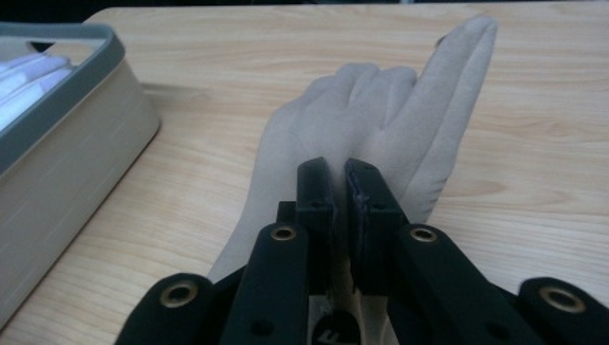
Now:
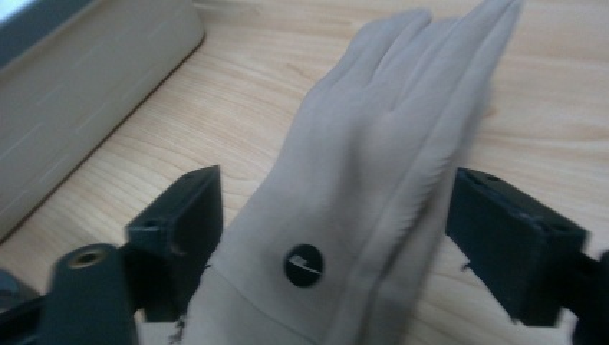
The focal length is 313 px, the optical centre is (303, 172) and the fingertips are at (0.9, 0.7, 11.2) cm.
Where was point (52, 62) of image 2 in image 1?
[17, 182]
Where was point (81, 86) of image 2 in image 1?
[46, 198]
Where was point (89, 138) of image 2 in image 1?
[56, 246]
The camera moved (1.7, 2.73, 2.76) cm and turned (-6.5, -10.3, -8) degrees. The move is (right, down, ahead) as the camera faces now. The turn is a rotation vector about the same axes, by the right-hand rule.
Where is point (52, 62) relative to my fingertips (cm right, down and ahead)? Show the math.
Same point in image 1: (17, 182)
Lens distortion: small
With the camera's turn undone = (17, 182) rotated by (6.5, 10.3, 8) degrees = (108, 116)
Shift in x = 108 - 52 = 56 px
Pixels from centre = 108 - 303 = -195 px
Depth = (focal length * move right - pixels from centre * move ahead) / shift = (313 * 1.7 - (-195) * 2.76) / 56 = (532.1 - (-538.2)) / 56 = 1070.3 / 56 = 19.1 cm
Right of the camera: about -15.5 cm
Down from the camera: about -6.8 cm
From the fingertips = (right, down, depth) - fingertips = (-15.5, -6.8, 19.1) - (0.9, 0.7, 11.2) = (-16.4, -7.5, 7.9) cm
Between the fingers? no
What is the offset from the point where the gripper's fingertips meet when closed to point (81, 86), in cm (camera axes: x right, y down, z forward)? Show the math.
Same point in image 1: (46, 198)
Lens distortion: small
With the camera's turn undone = (46, 198) rotated by (6.5, 10.3, 8) degrees = (130, 133)
Shift in x = 130 - 81 = 49 px
Pixels from centre = 130 - 303 = -173 px
Depth = (focal length * move right - pixels from centre * move ahead) / shift = (313 * 1.7 - (-173) * 2.76) / 49 = (532.1 - (-477.48)) / 49 = 1009.58 / 49 = 20.6 cm
Right of the camera: about -14.8 cm
Down from the camera: about -5.7 cm
From the fingertips = (right, down, depth) - fingertips = (-14.8, -5.7, 20.6) - (0.9, 0.7, 11.2) = (-15.7, -6.4, 9.4) cm
Between the fingers? no
